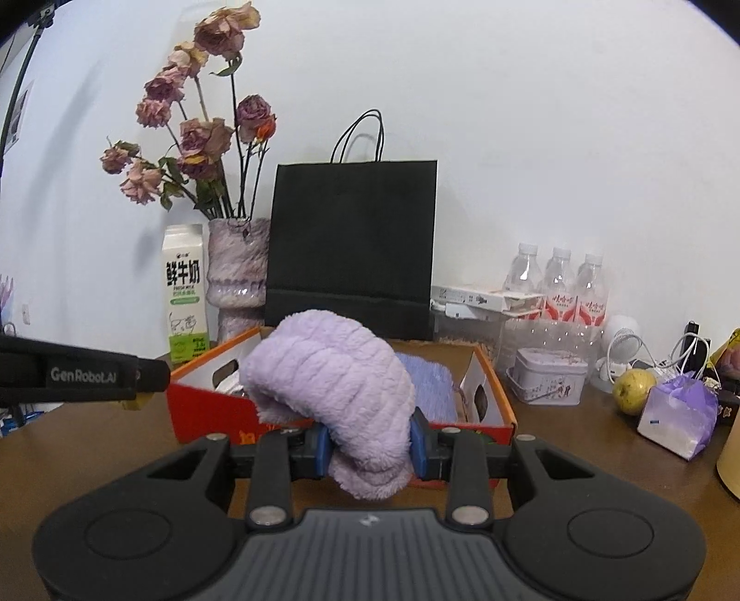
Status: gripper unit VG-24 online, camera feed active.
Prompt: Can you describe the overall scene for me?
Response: A gripper holds a fluffy pale purple cloth in front of an open cardboard box on a brown table. Behind and around the box are a vase of dried-looking flowers, a milk carton, a large paper bag, clear plastic bottles and a few small items. The wall behind is plain and white.

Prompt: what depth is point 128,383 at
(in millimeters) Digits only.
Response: 105

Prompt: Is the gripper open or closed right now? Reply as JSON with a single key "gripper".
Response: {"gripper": "closed"}

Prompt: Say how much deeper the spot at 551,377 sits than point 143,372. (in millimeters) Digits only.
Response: 312

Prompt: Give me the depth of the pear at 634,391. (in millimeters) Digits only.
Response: 371

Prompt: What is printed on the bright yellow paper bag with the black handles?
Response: The bag with black handles is black, not yellow, and no print is visible on it.

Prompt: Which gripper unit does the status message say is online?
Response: The status message says unit VG-24 is online.

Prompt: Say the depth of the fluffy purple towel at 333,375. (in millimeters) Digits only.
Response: 118

